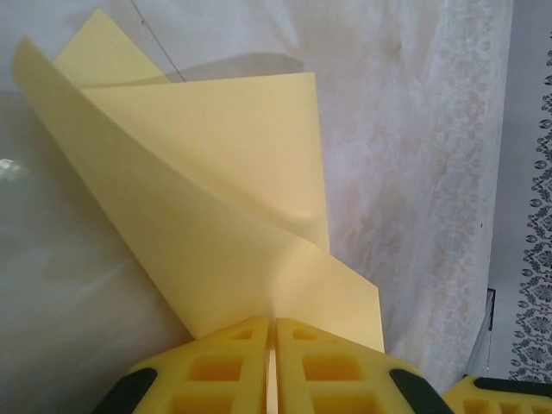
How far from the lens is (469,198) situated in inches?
12.99

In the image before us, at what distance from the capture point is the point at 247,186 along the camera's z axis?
89mm

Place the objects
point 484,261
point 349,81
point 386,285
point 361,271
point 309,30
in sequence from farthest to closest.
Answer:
point 484,261 → point 386,285 → point 361,271 → point 349,81 → point 309,30

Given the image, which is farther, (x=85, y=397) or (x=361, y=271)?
(x=361, y=271)

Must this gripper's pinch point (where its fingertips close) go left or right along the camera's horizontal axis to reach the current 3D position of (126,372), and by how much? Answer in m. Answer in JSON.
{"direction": "left", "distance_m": 0.031}

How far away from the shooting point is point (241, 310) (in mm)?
90

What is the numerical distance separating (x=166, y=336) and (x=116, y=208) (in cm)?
3.2

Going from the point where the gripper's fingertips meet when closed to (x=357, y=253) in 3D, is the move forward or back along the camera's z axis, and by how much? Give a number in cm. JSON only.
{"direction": "forward", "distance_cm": 5.4}

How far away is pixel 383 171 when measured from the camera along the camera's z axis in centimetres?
16.0

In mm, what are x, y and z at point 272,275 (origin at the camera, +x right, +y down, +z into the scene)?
(0, 19, 96)

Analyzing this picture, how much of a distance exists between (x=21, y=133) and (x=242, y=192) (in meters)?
0.05

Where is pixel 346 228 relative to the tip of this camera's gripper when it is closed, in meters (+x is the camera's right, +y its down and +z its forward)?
(0.030, -0.027, 0.044)

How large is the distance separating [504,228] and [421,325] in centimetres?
40.0

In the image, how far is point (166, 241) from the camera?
7.2 centimetres

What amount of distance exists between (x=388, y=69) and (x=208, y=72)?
0.11 metres

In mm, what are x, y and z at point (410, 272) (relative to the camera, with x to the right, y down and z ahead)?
(87, 39, 210)

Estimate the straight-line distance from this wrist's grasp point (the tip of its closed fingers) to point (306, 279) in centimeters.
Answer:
2.6

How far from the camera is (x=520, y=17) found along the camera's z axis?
1.465 feet

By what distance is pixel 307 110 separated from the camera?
0.349 feet

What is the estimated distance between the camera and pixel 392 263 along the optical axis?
0.18 metres

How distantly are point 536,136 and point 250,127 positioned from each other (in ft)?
1.85

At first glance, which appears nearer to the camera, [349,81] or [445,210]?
[349,81]

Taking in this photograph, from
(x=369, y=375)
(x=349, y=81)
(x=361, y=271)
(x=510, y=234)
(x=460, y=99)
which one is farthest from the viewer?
(x=510, y=234)

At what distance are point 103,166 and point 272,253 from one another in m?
0.05

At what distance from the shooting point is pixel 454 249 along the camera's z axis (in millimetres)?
303

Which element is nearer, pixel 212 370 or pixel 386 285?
pixel 212 370

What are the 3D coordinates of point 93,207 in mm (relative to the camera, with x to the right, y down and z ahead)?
(-32, 0, 61)
